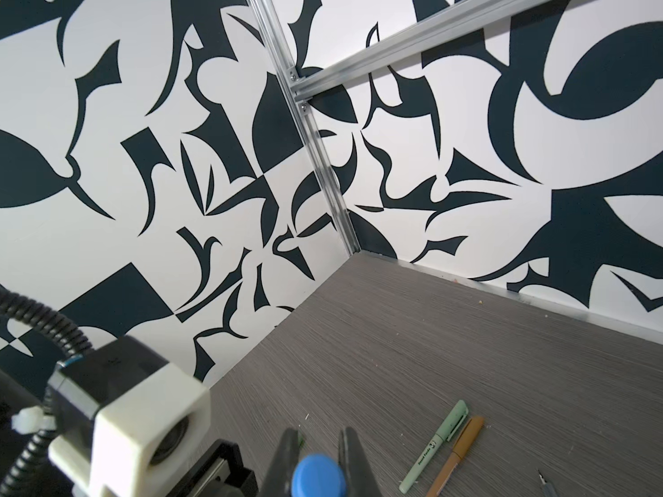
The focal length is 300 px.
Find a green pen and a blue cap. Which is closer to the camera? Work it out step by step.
Green pen: pixel (458, 414), depth ≈ 40.5 cm
Blue cap: pixel (317, 477), depth ≈ 6.7 cm
Compare the depths: 6.7 < 40.5
Answer: blue cap
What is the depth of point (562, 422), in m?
0.363
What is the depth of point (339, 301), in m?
0.705
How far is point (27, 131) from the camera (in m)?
0.466
